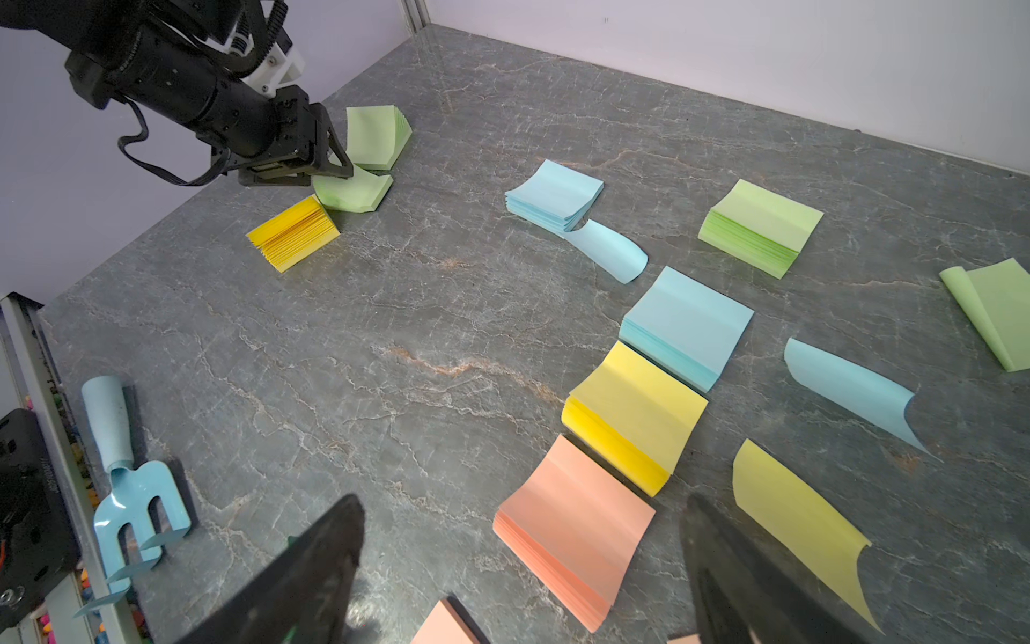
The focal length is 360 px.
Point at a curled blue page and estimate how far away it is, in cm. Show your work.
Location: (856, 387)
Endpoints: (850, 411), (872, 371)
Apparent size = √((872 - 850)² + (411 - 371)²) = 46 px
Actual size ≈ 3.1 cm
Depth = focal length · actual size / apparent size = 360 · 3.1 / 46 = 24.3 cm
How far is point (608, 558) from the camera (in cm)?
21.8
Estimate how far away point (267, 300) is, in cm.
39.3
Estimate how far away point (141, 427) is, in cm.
33.9
